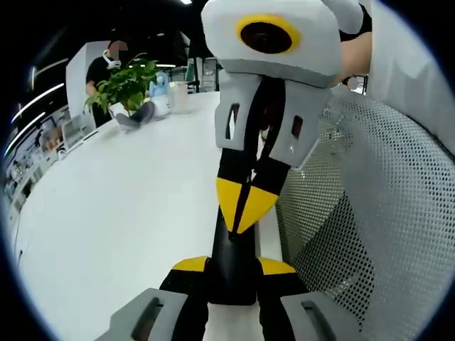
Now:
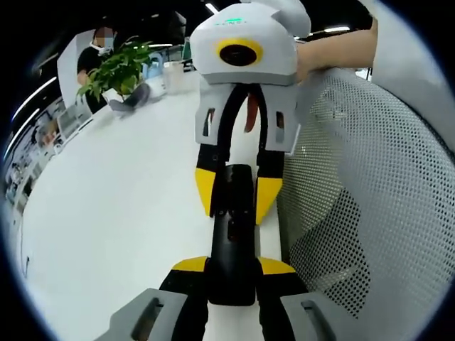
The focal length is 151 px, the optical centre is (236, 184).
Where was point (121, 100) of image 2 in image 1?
[127, 115]
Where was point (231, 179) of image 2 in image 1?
moved
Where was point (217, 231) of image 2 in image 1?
[218, 232]
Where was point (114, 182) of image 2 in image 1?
[119, 189]
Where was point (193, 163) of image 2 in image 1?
[196, 175]
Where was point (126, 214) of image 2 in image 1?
[129, 218]
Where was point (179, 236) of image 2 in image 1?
[181, 238]
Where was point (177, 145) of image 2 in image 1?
[181, 159]
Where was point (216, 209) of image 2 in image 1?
moved
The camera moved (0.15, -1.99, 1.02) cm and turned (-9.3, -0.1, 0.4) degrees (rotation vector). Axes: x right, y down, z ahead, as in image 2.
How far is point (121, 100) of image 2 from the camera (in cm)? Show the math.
Match in image 1: (127, 115)
Lens distortion: too large to triangulate
Depth by eye ≈ 40.9 cm
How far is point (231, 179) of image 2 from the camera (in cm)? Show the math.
Match in image 1: it moved, so can't triangulate
Depth by eye ≈ 15.2 cm
